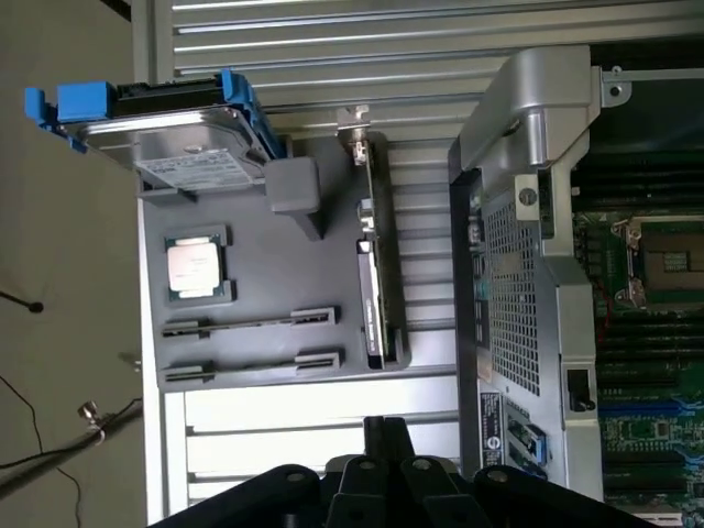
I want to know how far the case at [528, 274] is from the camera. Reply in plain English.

Close to 24.0 centimetres.

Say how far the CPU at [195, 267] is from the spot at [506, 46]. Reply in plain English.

They're about 33.7 centimetres apart.

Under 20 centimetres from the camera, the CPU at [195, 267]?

No

